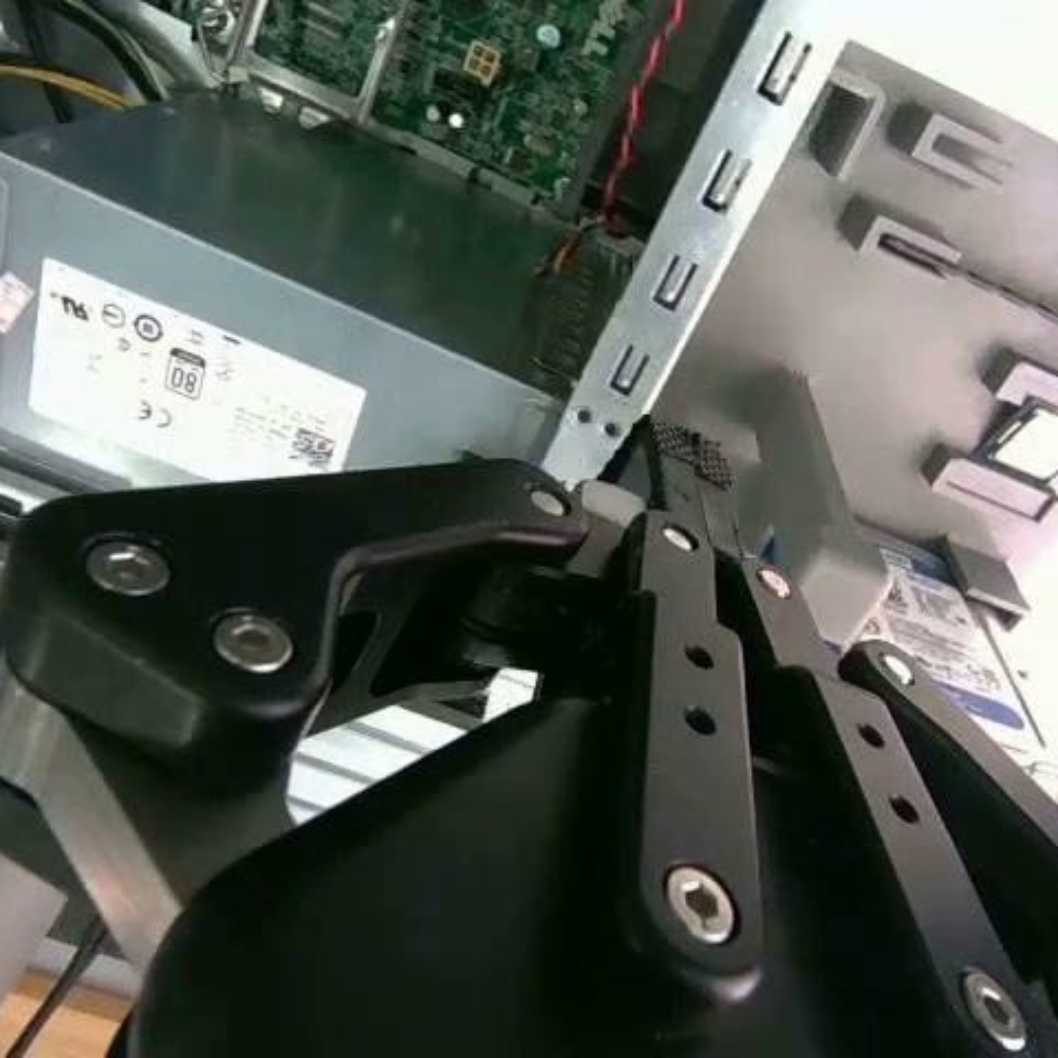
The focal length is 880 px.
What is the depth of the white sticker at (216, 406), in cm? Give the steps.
True span ~ 7.8 cm
Edges: (37, 333), (345, 459)
Apparent span = sqrt((345 - 37)**2 + (459 - 333)**2) = 333 px
Depth = focal length * true span / apparent span = 880 * 7.8 / 333 = 20.6 cm
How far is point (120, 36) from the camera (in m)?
0.296
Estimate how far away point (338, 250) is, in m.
0.223
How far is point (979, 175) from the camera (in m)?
0.301
